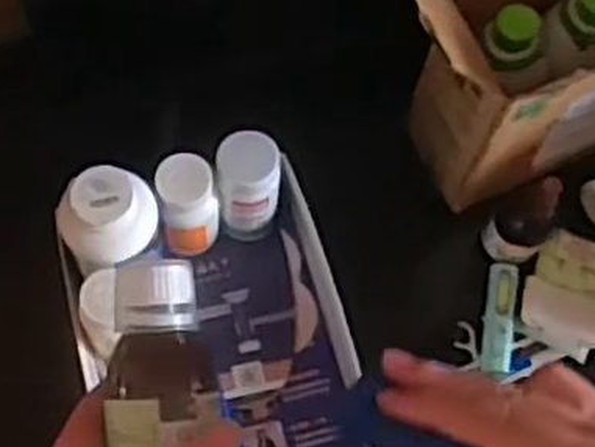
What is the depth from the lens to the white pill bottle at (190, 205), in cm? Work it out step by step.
Opposite edges: (177, 153), (198, 255)
Actual size parallel to the image plane: about 8.4 cm
Size in the image = sqrt((198 - 177)^2 + (255 - 153)^2) = 104 px
Focal length: about 990 px
Depth = focal length * actual size / size in the image = 990 * 8.4 / 104 = 80.0 cm
